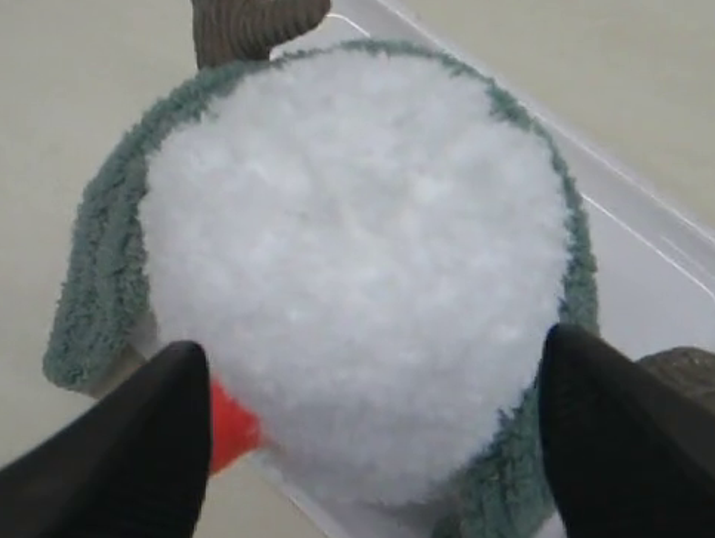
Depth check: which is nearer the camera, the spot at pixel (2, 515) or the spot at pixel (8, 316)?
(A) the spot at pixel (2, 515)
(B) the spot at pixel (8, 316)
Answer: A
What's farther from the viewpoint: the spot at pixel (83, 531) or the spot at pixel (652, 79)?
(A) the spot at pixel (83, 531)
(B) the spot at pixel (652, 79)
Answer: B
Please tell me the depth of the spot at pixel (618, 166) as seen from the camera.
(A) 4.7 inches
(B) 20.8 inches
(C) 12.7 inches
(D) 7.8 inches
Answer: C
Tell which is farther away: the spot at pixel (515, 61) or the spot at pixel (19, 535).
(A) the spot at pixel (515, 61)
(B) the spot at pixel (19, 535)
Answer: A
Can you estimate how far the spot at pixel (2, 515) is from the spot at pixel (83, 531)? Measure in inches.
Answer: 0.3 inches
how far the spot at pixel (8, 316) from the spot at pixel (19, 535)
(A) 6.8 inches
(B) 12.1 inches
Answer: B
